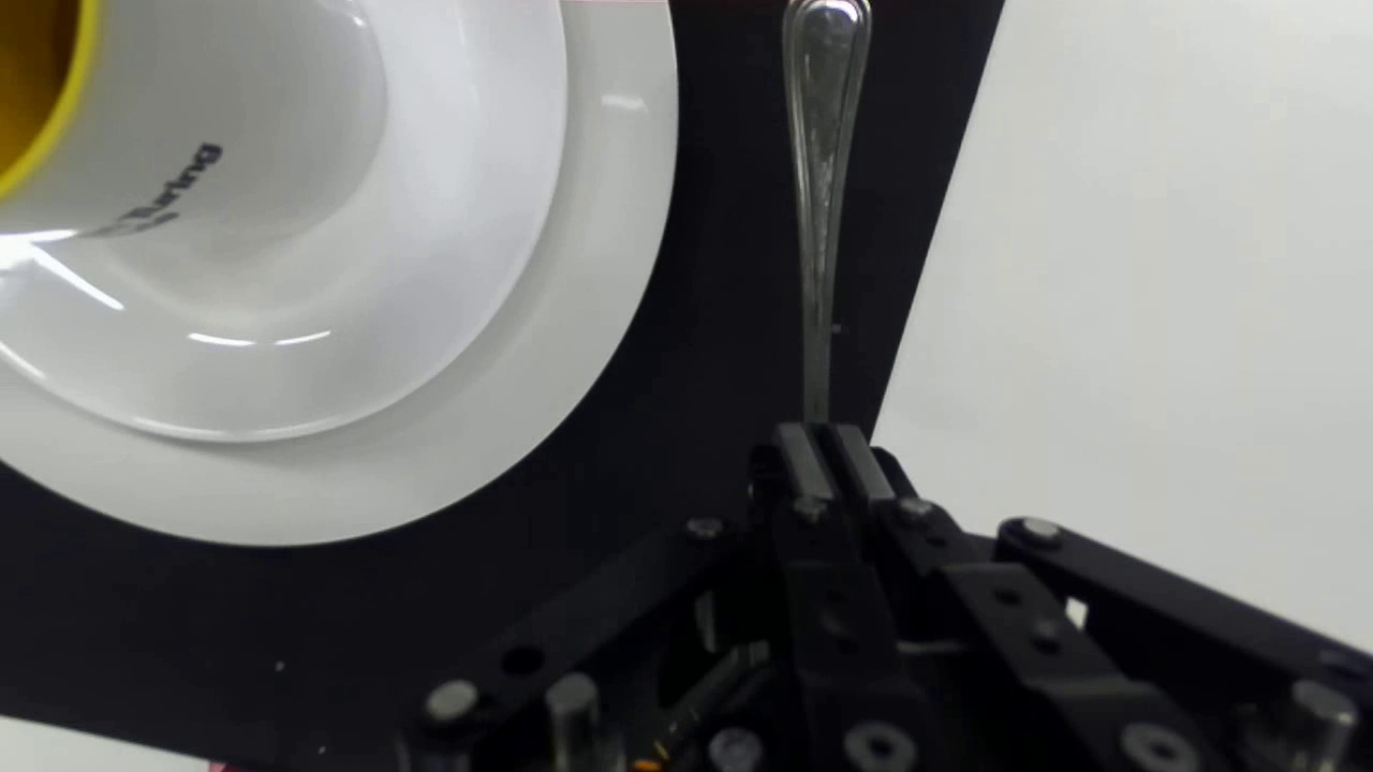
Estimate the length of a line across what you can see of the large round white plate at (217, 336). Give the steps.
True size ≈ 16.5 cm
Opposite edges: (73, 402), (565, 80)
Apparent size = √((565 - 73)² + (402 - 80)²) = 588 px
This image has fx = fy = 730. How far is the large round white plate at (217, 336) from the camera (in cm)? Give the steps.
Distance = focal length · true size / apparent size = 730 · 16.5 / 588 = 20.5 cm
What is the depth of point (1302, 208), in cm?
20.6
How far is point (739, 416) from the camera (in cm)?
22.8
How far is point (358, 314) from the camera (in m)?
0.204
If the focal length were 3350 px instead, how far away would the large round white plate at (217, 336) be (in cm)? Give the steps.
Distance = focal length · true size / apparent size = 3350 · 16.5 / 588 = 94.0 cm
